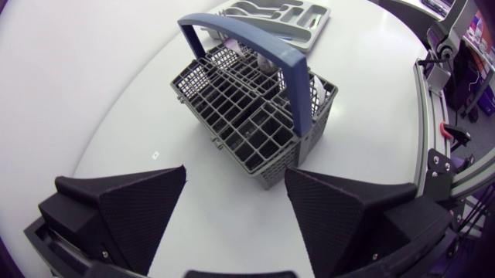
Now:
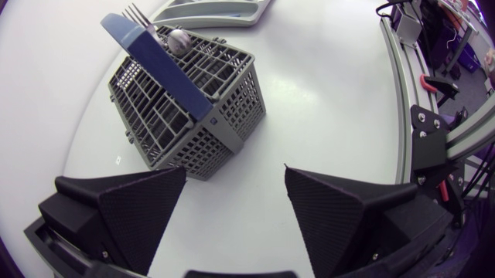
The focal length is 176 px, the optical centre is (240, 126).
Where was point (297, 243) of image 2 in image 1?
hidden
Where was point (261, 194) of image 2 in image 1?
hidden
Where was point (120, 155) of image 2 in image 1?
[158, 150]
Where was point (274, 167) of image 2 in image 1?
hidden
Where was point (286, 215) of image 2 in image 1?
hidden
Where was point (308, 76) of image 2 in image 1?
[350, 108]
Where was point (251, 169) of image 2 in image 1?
hidden
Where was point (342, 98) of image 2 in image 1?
[374, 132]
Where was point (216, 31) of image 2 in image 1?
hidden
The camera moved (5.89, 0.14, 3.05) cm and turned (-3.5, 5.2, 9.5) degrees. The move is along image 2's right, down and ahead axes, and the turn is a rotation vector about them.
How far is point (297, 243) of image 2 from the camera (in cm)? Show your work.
Same point in image 1: hidden, so can't triangulate
Depth by eye ≈ 18.3 cm
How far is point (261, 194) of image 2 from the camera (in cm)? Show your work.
Same point in image 1: hidden, so can't triangulate
Depth by eye ≈ 22.3 cm
